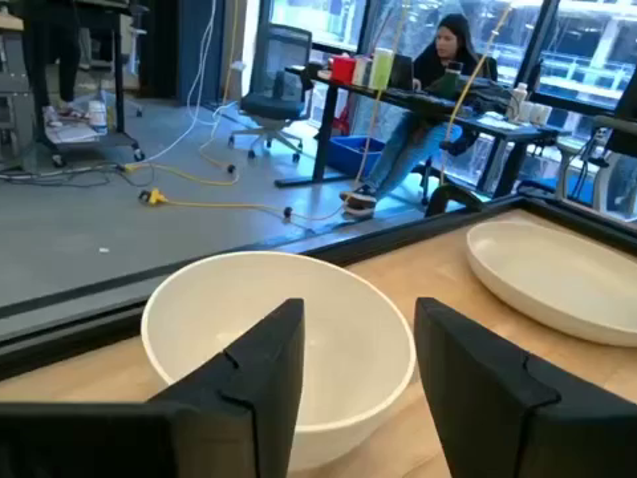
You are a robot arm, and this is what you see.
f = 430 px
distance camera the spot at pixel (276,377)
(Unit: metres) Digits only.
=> 0.069
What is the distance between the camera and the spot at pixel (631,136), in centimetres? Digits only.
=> 94.3
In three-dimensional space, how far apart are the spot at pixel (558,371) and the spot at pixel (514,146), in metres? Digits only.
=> 2.344
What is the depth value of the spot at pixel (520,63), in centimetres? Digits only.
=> 309.4
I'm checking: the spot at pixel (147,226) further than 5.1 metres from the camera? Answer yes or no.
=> no
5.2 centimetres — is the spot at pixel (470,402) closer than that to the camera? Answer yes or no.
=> no
